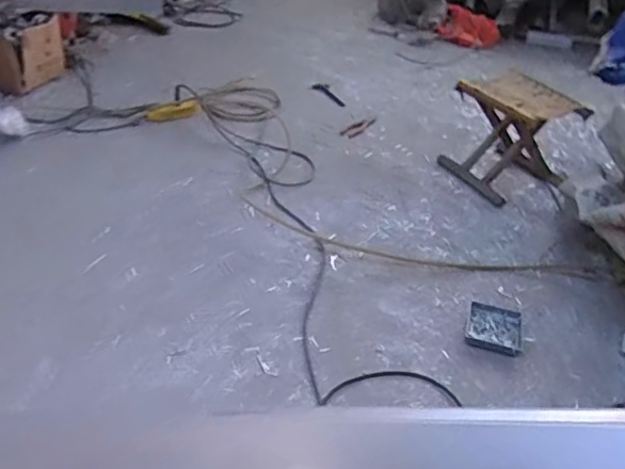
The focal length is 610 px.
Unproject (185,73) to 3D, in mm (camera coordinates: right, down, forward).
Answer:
(-437, -554, 2080)

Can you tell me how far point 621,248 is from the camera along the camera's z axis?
1292 mm

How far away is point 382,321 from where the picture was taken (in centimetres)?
122.5

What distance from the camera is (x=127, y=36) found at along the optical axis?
237.8 cm

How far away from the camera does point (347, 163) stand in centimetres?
172.3

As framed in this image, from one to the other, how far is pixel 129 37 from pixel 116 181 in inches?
41.70

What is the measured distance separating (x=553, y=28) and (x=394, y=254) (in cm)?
177.7

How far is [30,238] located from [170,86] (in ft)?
2.354

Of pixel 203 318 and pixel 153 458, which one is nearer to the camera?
pixel 153 458

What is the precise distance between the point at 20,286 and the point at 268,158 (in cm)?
72.3

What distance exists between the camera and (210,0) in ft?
8.935

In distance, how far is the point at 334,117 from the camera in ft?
6.308

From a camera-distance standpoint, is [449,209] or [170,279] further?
[449,209]

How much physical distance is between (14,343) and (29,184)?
1.749 feet

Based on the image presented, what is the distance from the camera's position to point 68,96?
192.5 cm

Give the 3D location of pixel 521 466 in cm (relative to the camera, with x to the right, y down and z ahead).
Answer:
(10.1, 11.3, 29.5)

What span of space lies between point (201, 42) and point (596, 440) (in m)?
2.313

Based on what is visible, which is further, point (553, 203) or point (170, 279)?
point (553, 203)

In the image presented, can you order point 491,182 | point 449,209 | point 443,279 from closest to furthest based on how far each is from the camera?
point 443,279
point 449,209
point 491,182

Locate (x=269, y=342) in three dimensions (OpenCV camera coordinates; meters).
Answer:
(-0.082, 0.205, 1.151)

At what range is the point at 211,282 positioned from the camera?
1274mm

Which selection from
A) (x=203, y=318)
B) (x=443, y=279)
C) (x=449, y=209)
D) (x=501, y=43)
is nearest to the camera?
(x=203, y=318)

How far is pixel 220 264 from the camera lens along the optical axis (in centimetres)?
132.2
